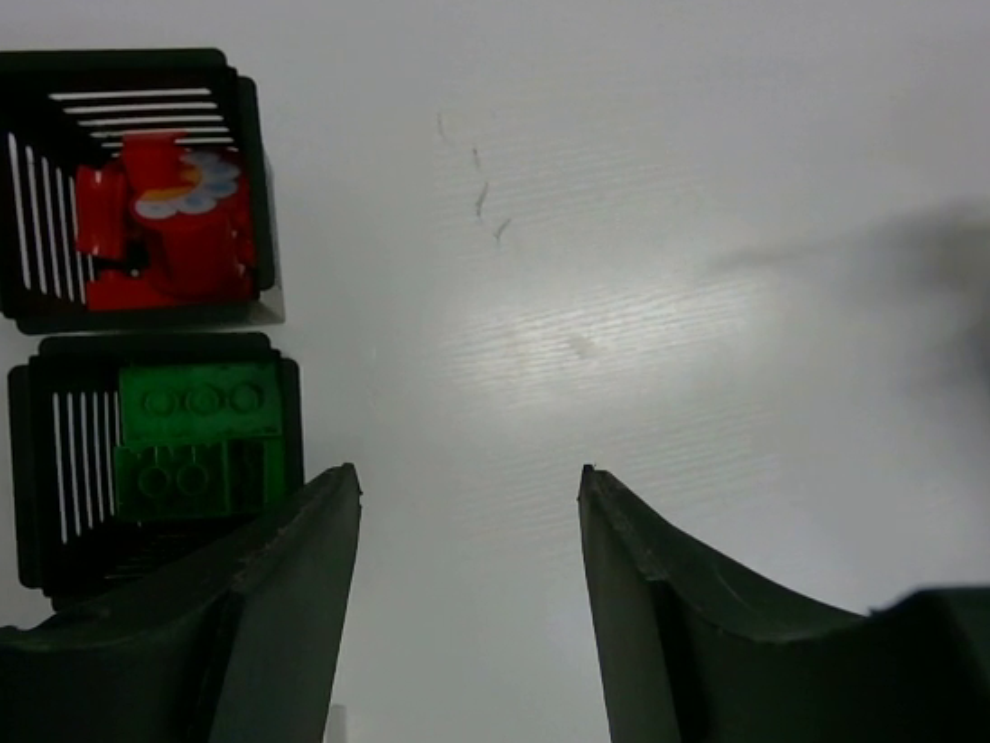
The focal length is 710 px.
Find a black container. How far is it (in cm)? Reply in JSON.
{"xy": [28, 132], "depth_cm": 23.5}
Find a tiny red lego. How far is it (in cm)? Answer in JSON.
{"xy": [163, 214], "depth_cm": 26.2}
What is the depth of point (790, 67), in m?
0.381
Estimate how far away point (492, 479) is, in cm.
35.0
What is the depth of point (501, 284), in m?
0.350
